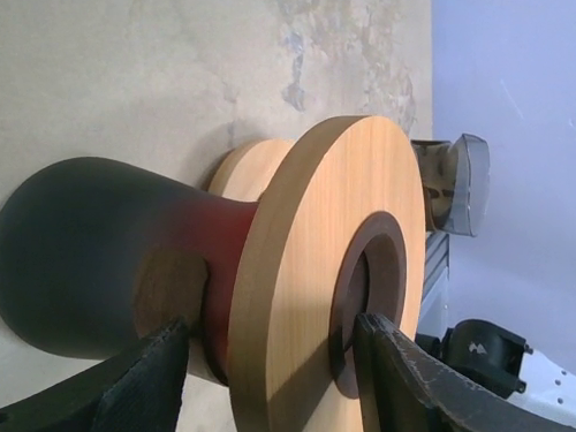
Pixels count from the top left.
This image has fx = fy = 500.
Operator: Depth to the point at column 536, row 163, please.
Robot: The point at column 536, row 163 is at a depth of 26.8 inches.
Operator: Depth to the point at column 254, row 265, please.
Robot: The point at column 254, row 265 is at a depth of 4.8 inches.
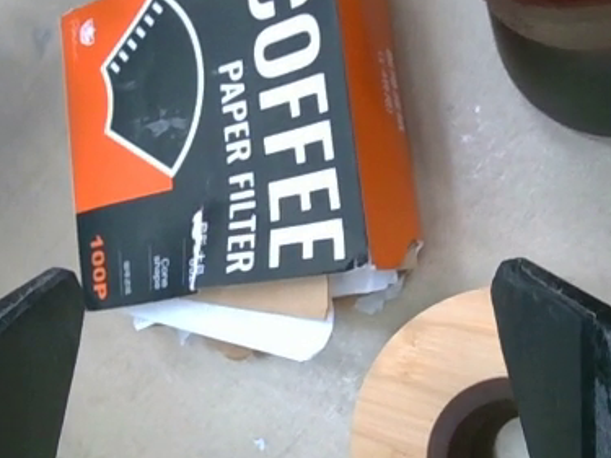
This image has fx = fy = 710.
Operator: Depth to the point at column 606, row 188, please.
Robot: The point at column 606, row 188 is at a depth of 9.8 inches.
Operator: Depth to the point at column 15, row 129, please.
Robot: The point at column 15, row 129 is at a depth of 16.0 inches.
